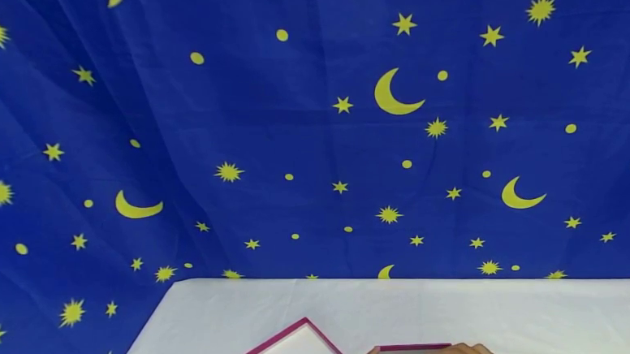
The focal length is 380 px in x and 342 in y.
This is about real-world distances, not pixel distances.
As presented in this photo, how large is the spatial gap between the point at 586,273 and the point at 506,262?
159 millimetres

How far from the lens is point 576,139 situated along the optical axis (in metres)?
0.516

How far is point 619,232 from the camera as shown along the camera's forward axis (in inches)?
22.78

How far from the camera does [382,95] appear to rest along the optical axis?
0.535m

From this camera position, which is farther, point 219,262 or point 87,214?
point 219,262

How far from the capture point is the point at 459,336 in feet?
1.902

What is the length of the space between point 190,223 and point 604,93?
0.678 meters

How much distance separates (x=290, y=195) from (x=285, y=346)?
0.276 m

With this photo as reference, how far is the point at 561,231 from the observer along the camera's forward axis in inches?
23.36

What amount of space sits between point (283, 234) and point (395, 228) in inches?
8.01

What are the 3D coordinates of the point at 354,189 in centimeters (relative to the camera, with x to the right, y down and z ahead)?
(6.6, 2.3, 63.4)

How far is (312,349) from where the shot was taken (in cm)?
59.5

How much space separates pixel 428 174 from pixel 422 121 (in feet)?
0.325

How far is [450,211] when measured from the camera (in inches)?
24.81

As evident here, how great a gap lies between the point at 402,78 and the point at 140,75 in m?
0.326

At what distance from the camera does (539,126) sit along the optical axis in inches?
20.51

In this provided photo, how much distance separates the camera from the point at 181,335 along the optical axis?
68.6cm

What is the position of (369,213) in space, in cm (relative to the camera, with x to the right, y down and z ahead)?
(9.4, 6.9, 65.6)

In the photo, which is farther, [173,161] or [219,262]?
[219,262]

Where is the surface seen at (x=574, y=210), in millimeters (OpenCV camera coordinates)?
(422, 57, 565)
